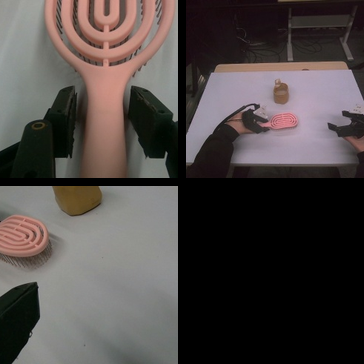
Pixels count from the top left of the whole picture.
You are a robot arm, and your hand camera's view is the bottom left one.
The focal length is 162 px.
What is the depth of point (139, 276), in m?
0.18
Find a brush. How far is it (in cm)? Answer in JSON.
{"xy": [13, 236], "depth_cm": 22.5}
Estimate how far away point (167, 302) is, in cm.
15.9
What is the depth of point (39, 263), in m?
0.23
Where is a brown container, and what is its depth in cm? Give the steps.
Pixel: (76, 197)
Endpoints: (56, 200), (101, 200)
Apparent size = 101 - 56 = 45 px
True size ≈ 8.0 cm
Distance from the camera = focal length · true size / apparent size = 162 · 8.0 / 45 = 28.8 cm
